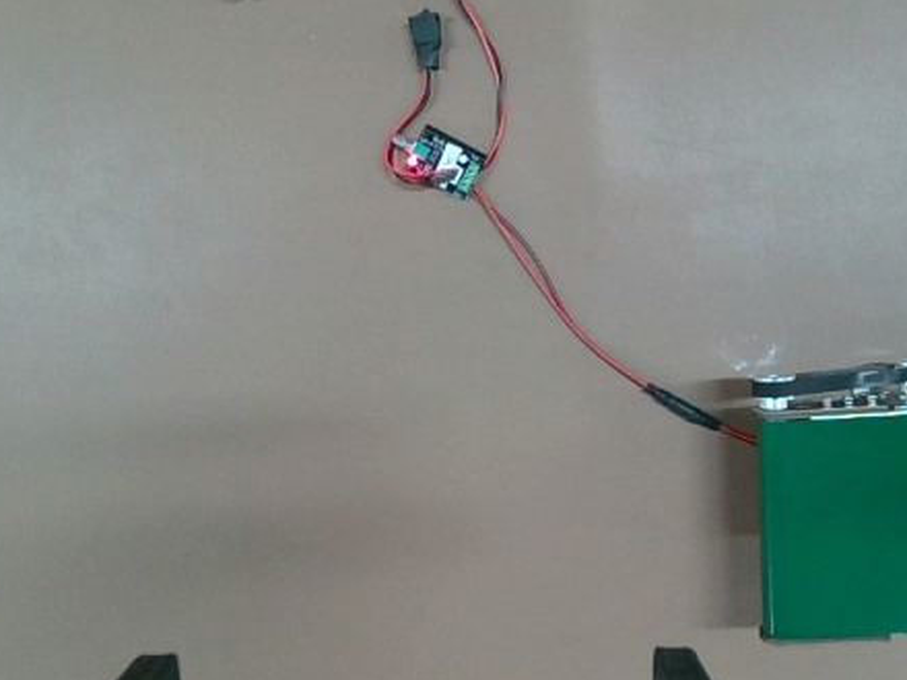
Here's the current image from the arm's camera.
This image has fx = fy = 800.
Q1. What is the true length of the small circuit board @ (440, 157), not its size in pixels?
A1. about 48 millimeters

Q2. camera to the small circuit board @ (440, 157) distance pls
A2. about 560 millimeters

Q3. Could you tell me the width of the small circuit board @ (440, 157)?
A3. about 34 millimeters

